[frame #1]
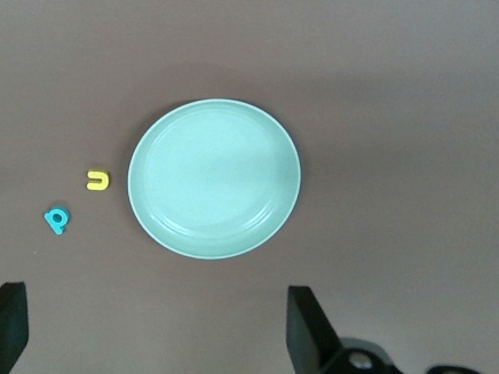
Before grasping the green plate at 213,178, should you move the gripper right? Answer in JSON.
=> {"result": true}
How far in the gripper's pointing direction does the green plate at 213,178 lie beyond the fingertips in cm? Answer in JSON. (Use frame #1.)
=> {"result_cm": 36.2}
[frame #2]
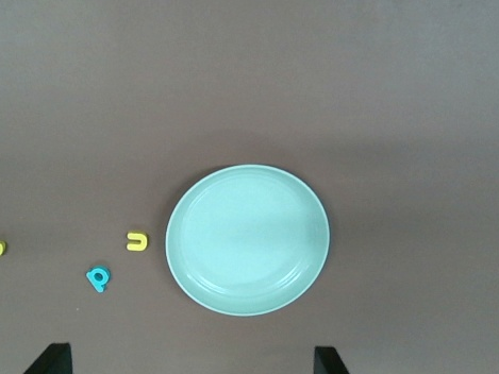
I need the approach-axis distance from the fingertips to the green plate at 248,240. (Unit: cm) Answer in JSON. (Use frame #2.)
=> {"result_cm": 35.3}
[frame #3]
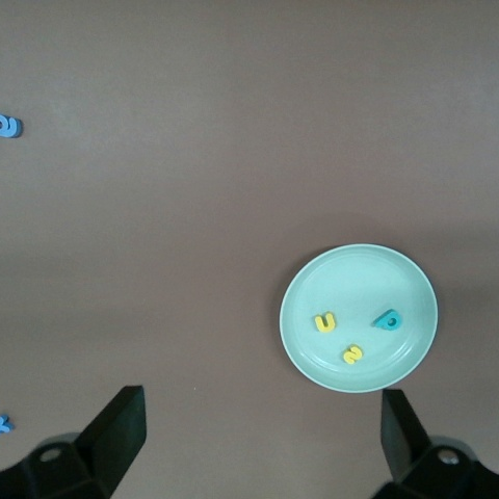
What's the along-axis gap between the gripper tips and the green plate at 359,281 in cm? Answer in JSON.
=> {"result_cm": 34.8}
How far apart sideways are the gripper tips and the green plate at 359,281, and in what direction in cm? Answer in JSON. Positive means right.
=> {"right_cm": 9.7}
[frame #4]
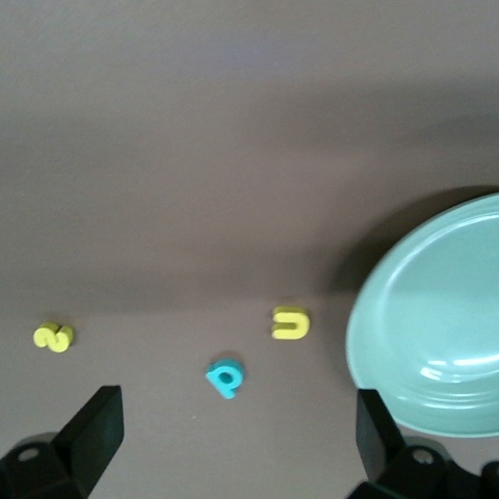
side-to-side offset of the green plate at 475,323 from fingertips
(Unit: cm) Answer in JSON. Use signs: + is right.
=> {"right_cm": 15.7}
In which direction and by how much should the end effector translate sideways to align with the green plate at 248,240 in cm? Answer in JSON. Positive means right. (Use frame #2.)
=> {"right_cm": 4.5}
